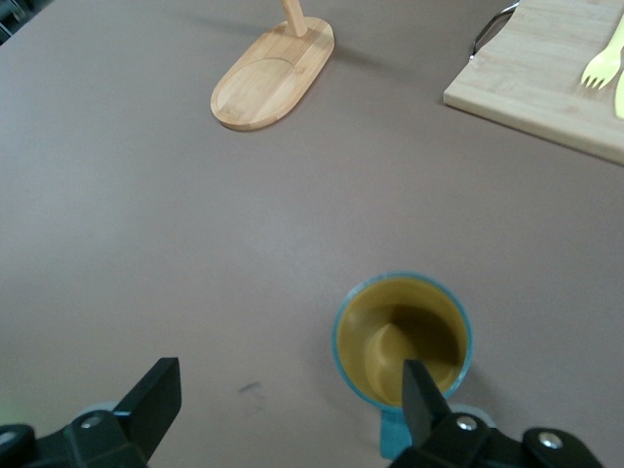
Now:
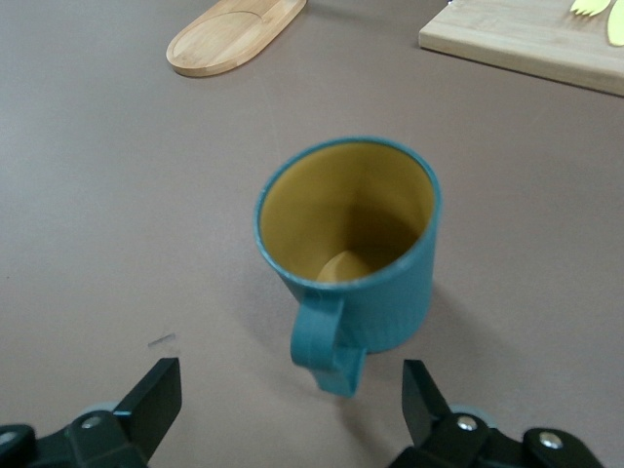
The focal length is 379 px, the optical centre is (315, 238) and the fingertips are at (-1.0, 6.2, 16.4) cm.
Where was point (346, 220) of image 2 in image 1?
[392, 308]
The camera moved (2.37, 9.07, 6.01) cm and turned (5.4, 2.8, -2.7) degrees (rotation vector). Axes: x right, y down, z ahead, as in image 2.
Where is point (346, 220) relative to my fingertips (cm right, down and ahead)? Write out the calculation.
Same point in image 1: (392, 308)
Lens distortion: small
With the camera's turn undone = (392, 308) rotated by (-5.4, -2.8, 2.7) degrees = (370, 348)
Parallax in y = 348 - 220 = 128 px
Pixels from centre = 348 - 238 = 110 px
Depth = (focal length * move down - pixels from centre * move ahead) / parallax = (379 * 9.07 - 110 * 6.01) / 128 = (3437.53 - 661.1) / 128 = 2776.43 / 128 = 21.7 cm
Right of the camera = (x - centre x) * depth / focal length = (346 - 315) * 21.7 / 379 = 1.8 cm
Down from the camera = (y - centre y) * depth / focal length = (220 - 238) * 21.7 / 379 = -1.0 cm
Offset = (right, down, depth) - fingertips = (1.8, -1.0, 21.7) - (-1.0, 6.2, 16.4) = (2.8, -7.2, 5.3) cm
Would closing now pinch that exact spot? no
